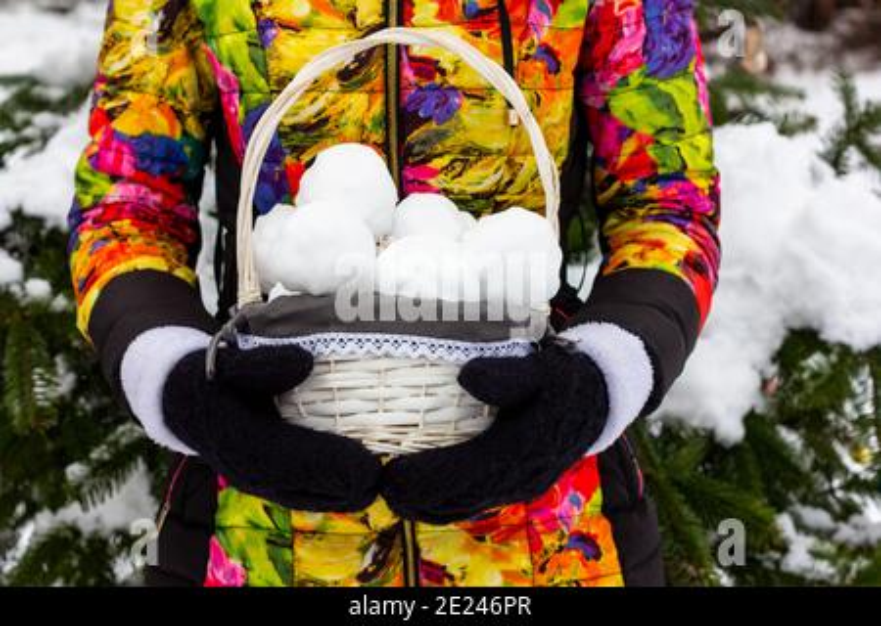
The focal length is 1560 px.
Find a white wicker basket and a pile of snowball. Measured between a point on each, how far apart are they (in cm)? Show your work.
White wicker basket: pixel (394, 360), depth ≈ 115.4 cm
Pile of snowball: pixel (400, 241), depth ≈ 119.9 cm
Difference across the image ≈ 9.0 cm
Depth difference = 119.9 − 115.4 = 4.5 cm
Distance = √(difference across the image² + depth difference²) = √(9.0² + 4.5²) = 10.1 cm
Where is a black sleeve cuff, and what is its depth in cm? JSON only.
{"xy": [649, 319], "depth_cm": 128.1}
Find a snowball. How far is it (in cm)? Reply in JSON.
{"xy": [312, 247], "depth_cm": 117.1}
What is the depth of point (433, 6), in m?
1.29
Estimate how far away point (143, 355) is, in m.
1.24
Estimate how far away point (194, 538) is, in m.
1.38
